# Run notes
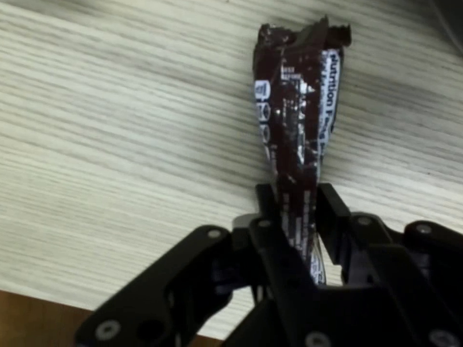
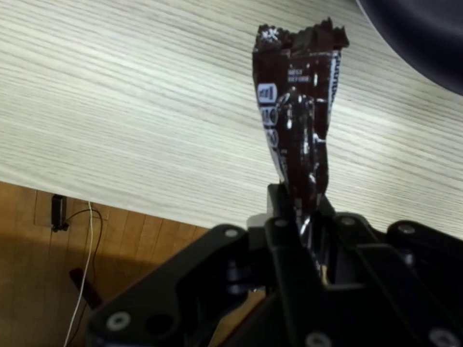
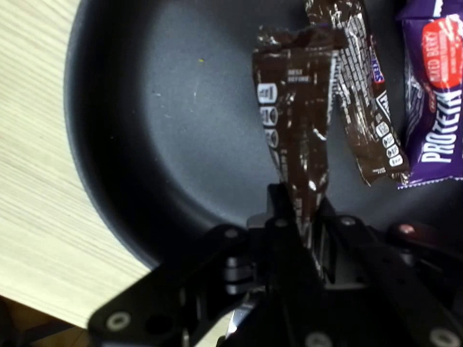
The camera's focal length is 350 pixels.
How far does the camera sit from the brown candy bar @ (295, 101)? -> 129 millimetres
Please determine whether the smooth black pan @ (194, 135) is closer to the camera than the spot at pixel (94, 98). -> no
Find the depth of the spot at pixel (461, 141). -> 220 millimetres
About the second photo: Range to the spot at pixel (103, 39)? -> 224 millimetres
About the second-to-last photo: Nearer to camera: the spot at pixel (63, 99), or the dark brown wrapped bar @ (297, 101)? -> the dark brown wrapped bar @ (297, 101)
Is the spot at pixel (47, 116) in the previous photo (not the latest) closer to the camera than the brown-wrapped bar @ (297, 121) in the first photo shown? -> no
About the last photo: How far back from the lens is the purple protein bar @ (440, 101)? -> 206 millimetres
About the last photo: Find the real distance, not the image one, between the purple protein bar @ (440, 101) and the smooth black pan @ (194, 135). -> 158 millimetres
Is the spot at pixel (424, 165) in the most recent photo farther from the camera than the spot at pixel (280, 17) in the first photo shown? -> yes
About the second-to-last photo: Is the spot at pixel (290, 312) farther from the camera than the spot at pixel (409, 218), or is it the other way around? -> the spot at pixel (409, 218)
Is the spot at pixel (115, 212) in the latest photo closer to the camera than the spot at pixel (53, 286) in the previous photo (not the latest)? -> yes
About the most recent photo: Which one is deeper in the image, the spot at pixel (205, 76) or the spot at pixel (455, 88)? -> the spot at pixel (205, 76)
